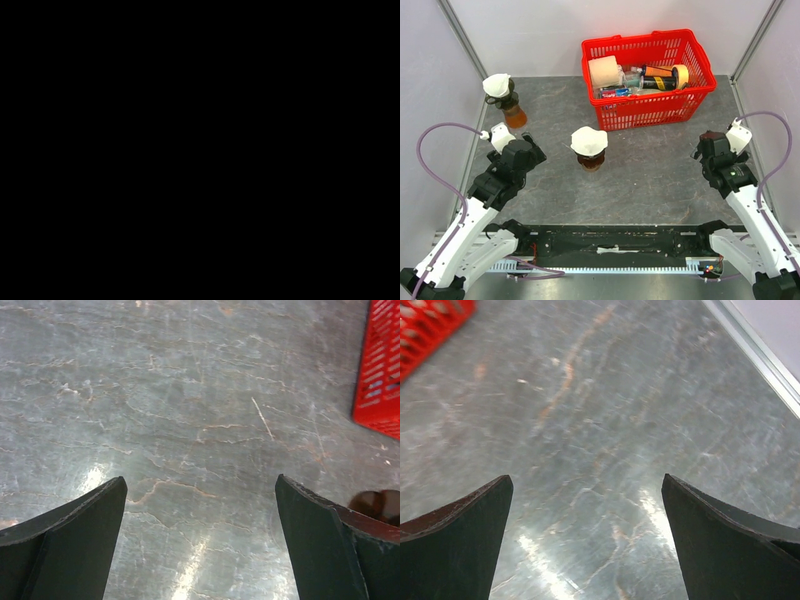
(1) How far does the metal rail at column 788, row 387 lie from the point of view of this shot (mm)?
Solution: 306 mm
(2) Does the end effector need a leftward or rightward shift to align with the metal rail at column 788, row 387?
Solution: Right
